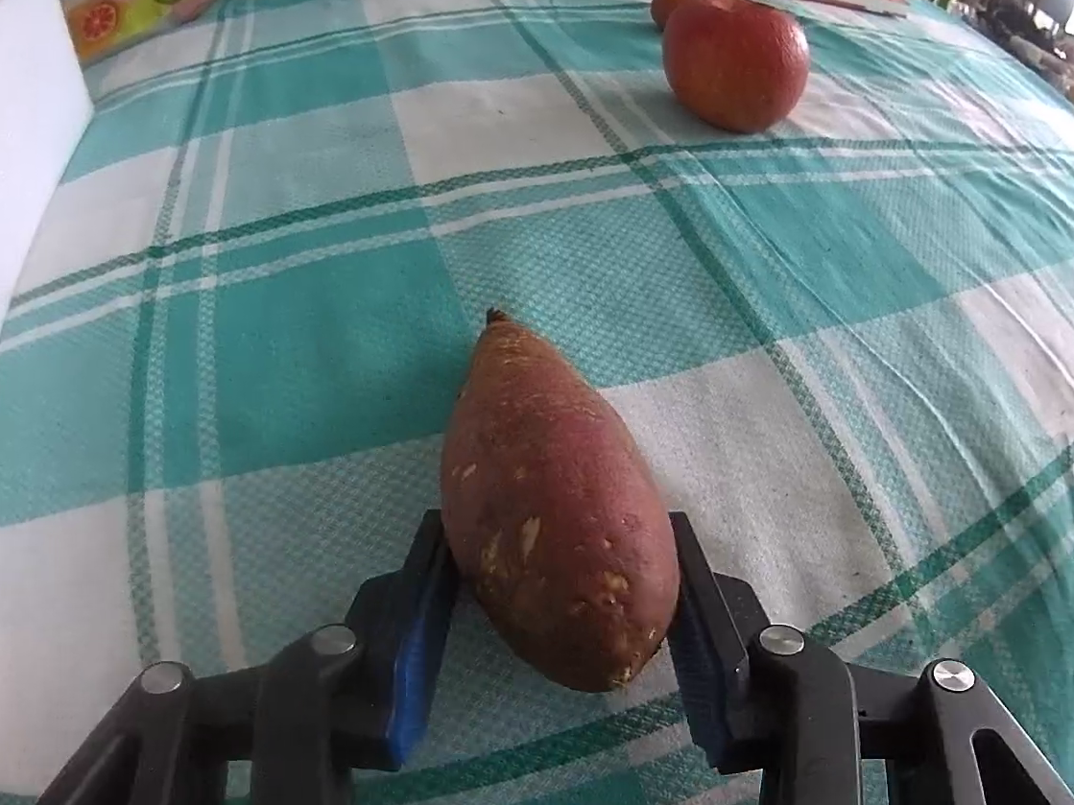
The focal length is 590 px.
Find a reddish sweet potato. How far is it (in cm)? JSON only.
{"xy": [557, 526], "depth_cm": 8.9}
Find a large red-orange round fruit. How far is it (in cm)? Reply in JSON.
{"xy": [738, 58], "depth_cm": 20.5}
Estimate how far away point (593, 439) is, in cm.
10.1
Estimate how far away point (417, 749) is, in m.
0.100
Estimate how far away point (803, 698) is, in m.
0.064
